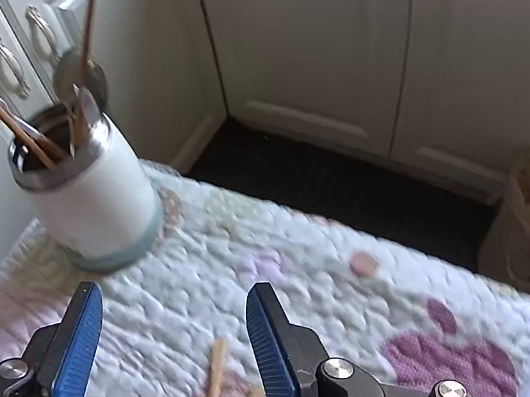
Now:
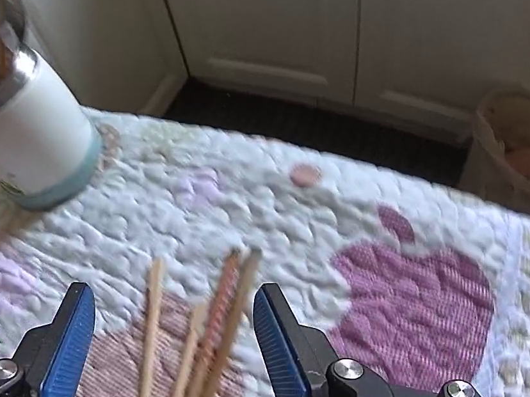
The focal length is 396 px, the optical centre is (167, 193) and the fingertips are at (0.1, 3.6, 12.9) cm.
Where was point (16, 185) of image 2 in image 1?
[77, 249]
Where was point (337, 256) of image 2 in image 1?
[386, 345]
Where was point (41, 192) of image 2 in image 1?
[103, 257]
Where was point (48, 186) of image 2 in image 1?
[110, 252]
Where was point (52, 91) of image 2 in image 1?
[121, 159]
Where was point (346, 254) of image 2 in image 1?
[395, 343]
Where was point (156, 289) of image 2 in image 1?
[218, 367]
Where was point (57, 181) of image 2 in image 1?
[119, 248]
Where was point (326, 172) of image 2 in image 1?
[382, 262]
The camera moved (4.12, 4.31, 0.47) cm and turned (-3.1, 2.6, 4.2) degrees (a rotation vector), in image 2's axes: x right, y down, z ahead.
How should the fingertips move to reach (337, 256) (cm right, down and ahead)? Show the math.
Same point in image 1: (386, 345)
Lens distortion: too large to triangulate
Depth by eye ≈ 25.0 cm
Right of the camera ≈ 11.5 cm
Down from the camera ≈ 4.3 cm
From the fingertips = (right, down, depth) − fingertips = (11.5, 4.3, 25.0) − (0.1, 3.6, 12.9) = (11.4, 0.7, 12.1) cm
Is that point where the fingertips would close? no
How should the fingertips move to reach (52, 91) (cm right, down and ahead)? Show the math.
Same point in image 1: (121, 159)
Lens distortion: too large to triangulate
Depth by eye ≈ 29.4 cm
Right of the camera ≈ -9.1 cm
Down from the camera ≈ -8.0 cm
From the fingertips = (right, down, depth) − fingertips = (-9.1, -8.0, 29.4) − (0.1, 3.6, 12.9) = (-9.2, -11.6, 16.5) cm
Is that point where the fingertips would close? no
